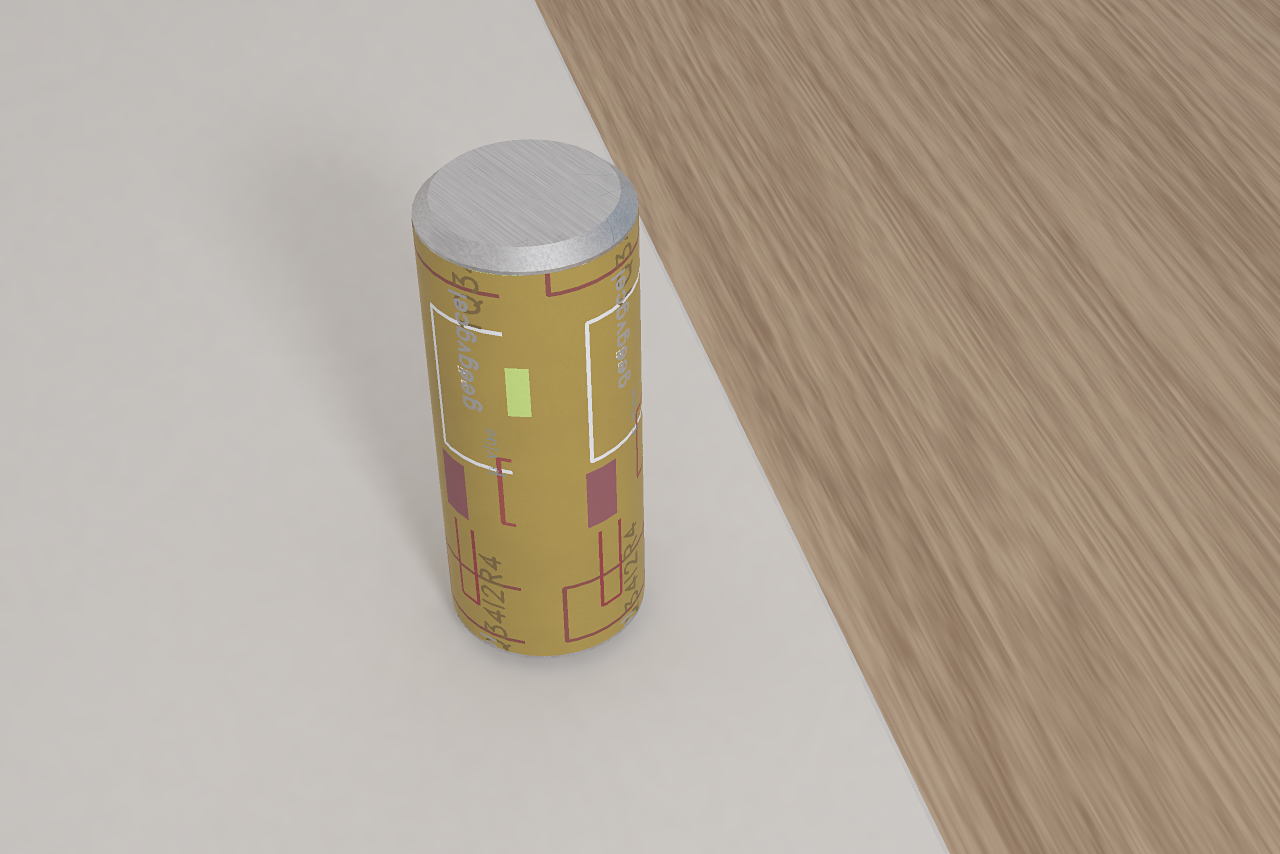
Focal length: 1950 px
Give me the range from the camera to pixel (589, 236). I need it in millimetres. Answer: 441
The can at pixel (536, 391) and pixel (652, 422): distance, in millimetres? Answer: 142
Depth of the can at pixel (536, 391) from the viewer, in millimetres? Answer: 459
